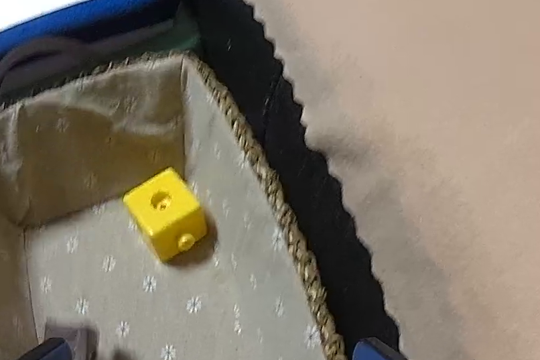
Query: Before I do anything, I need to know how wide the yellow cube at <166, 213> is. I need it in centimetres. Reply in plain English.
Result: The yellow cube at <166, 213> is approximately 3.8 centimetres in width.
